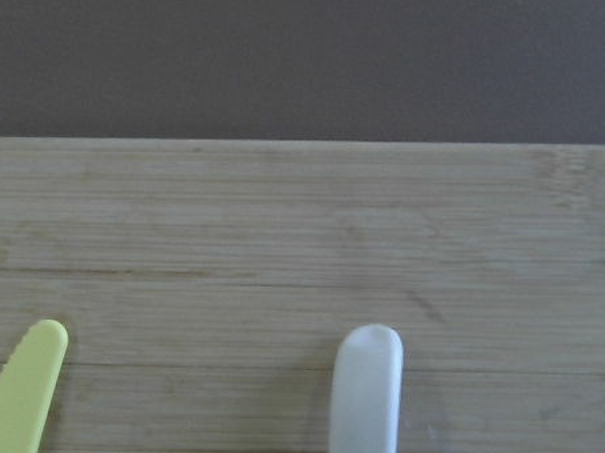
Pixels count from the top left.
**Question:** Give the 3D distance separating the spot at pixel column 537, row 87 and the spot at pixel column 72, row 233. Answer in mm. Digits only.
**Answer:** 146

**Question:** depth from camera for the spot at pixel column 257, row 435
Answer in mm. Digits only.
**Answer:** 167

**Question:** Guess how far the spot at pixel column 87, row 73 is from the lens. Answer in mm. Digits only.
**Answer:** 197

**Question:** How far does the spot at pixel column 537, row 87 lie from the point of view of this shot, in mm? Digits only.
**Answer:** 193

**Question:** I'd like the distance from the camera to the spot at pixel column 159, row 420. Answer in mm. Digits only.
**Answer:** 168

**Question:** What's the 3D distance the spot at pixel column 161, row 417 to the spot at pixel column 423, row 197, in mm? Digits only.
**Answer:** 94

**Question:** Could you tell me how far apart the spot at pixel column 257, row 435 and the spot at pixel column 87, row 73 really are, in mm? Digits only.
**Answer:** 122

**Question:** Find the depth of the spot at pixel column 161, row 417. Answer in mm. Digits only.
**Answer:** 168

